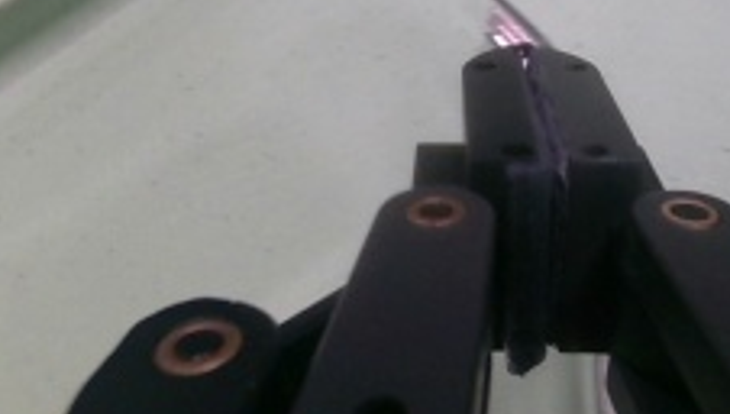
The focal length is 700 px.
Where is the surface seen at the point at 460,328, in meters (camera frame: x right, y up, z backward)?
(0.009, -0.011, -0.063)

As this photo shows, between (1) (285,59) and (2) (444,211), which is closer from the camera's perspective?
(2) (444,211)

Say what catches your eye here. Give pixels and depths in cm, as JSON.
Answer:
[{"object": "thin metal blade", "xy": [508, 27], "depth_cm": 14.4}]

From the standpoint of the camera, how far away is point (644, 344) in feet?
0.260

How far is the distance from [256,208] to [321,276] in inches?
0.68

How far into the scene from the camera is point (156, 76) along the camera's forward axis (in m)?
0.138

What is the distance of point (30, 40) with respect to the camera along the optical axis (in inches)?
5.31

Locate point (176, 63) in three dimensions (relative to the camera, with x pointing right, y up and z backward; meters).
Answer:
(-0.035, 0.027, -0.138)

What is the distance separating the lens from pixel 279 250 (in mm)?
134

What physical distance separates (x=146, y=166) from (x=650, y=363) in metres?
0.095

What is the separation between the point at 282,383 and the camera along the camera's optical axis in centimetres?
6.7

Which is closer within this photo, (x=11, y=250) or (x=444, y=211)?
(x=444, y=211)

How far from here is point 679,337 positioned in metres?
0.066

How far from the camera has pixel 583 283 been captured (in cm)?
8.6

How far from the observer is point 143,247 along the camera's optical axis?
0.434 feet

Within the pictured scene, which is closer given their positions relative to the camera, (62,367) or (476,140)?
(476,140)

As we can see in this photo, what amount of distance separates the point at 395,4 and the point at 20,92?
0.071 m

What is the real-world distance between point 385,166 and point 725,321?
8.4 centimetres
